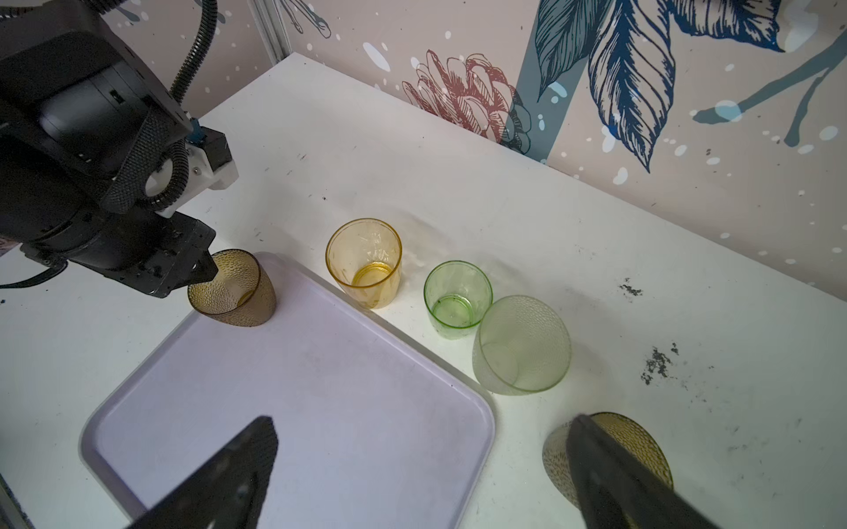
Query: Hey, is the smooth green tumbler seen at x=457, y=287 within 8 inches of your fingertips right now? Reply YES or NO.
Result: NO
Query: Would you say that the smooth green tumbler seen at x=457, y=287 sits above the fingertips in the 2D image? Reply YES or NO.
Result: YES
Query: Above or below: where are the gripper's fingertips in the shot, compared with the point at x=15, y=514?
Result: above
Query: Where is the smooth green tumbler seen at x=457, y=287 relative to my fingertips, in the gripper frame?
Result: 1.9 inches to the right, 4.5 inches down, 10.5 inches forward
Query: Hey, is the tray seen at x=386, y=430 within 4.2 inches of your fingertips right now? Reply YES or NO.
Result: NO
